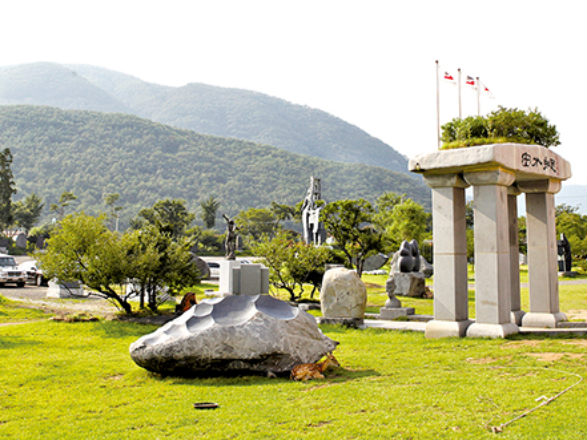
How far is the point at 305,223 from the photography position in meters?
52.7

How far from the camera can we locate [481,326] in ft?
36.7

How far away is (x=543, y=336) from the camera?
1107cm

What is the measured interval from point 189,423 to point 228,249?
28289 mm

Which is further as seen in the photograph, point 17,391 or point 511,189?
point 511,189

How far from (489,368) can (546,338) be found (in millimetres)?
3600

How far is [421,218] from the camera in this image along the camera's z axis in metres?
52.4

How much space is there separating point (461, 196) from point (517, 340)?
327 cm

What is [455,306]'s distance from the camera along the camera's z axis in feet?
37.7

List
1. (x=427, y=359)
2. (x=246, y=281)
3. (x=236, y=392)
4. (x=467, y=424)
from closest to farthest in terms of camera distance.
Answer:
(x=467, y=424), (x=236, y=392), (x=427, y=359), (x=246, y=281)

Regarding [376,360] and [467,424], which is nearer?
[467,424]

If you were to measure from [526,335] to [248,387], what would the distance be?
636 centimetres

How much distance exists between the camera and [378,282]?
106ft

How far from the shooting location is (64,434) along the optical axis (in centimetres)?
580

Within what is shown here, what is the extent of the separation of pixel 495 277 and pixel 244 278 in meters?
8.47

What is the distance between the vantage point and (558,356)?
8.72 m

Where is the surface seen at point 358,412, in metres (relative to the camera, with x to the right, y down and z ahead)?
(0.69, 2.04, 6.00)

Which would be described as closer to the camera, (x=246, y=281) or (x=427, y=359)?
(x=427, y=359)

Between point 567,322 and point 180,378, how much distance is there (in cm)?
898

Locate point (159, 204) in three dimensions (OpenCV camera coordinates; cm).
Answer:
(-1847, -223, 7958)

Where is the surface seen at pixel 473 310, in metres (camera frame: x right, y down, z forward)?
(5.43, 2.73, 16.98)

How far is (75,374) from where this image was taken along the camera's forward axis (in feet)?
29.8

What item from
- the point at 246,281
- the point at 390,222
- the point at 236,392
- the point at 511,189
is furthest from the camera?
the point at 390,222
